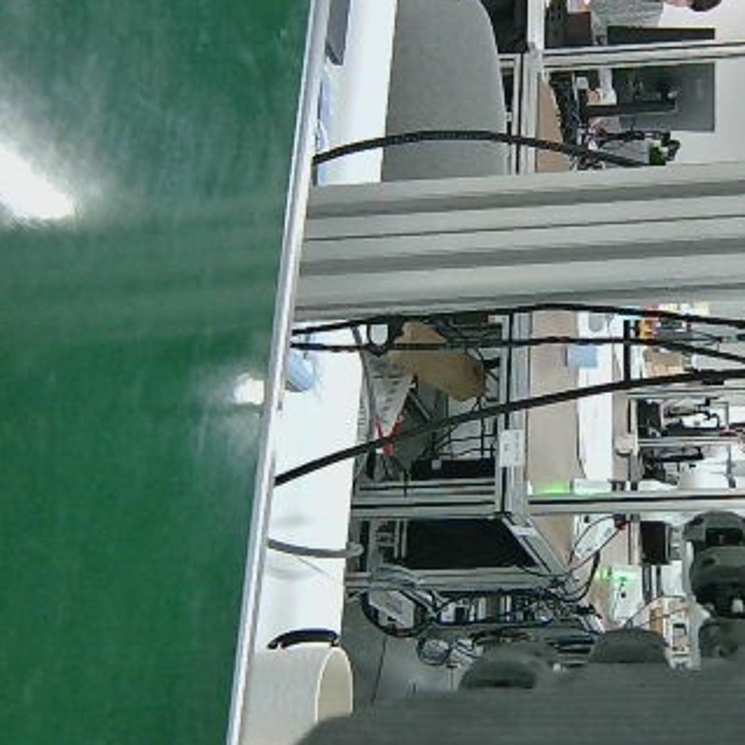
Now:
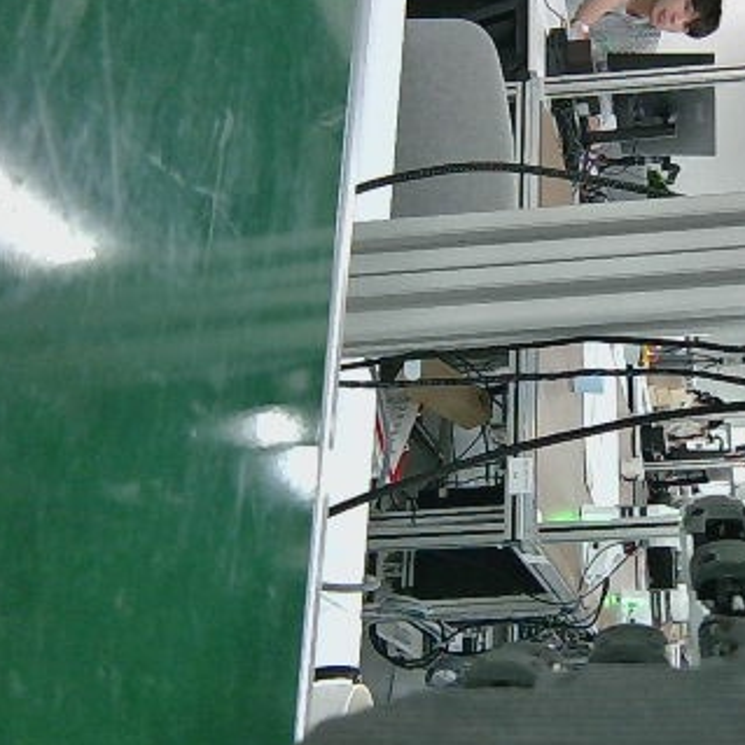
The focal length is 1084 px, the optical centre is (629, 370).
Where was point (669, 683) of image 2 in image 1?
on the gripper
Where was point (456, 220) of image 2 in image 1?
[438, 184]
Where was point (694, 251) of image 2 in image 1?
[677, 219]
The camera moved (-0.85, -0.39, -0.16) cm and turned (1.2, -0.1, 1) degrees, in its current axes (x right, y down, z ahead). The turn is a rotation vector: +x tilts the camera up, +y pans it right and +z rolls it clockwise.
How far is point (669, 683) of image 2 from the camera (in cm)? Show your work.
Match in image 1: it moves with the camera, so can't triangulate
Estimated depth: about 11.4 cm
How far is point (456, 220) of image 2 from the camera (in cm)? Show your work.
Match in image 1: (438, 184)
Lens distortion: small
Without the rotation = (438, 184) rotated by (-1.2, 0.1, -1) degrees = (438, 211)
Shift in x = 438 - 456 = -18 px
Pixels from centre = 438 - 629 = -191 px
Depth = (focal length * move right - pixels from centre * move ahead) / shift = (1084 * (-0.85) - (-191) * (-0.16)) / (-18) = (-921.4 - 30.56) / (-18) = -951.96 / (-18) = 52.9 cm
